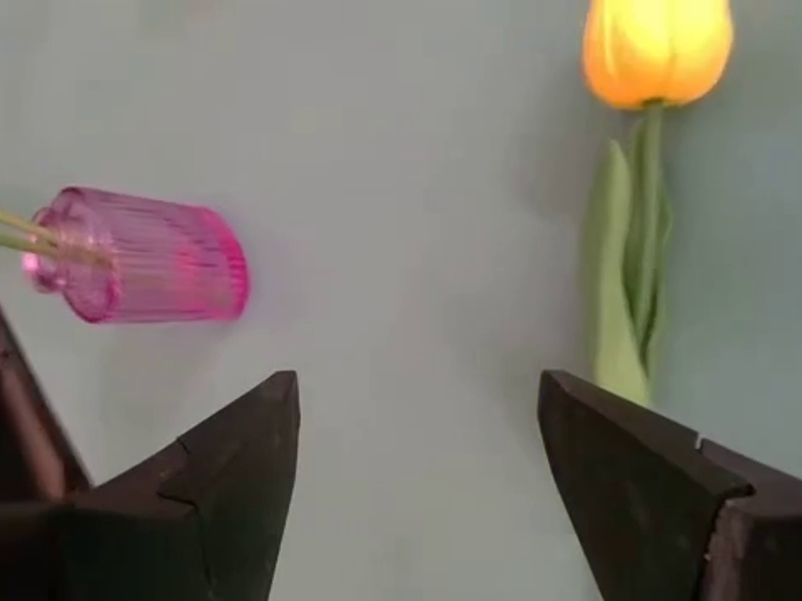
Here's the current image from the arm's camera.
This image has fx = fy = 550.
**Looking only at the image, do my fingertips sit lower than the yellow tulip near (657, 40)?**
yes

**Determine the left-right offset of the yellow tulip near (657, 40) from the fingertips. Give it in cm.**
right by 5.6

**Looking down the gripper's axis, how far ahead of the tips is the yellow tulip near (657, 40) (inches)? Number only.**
1.9

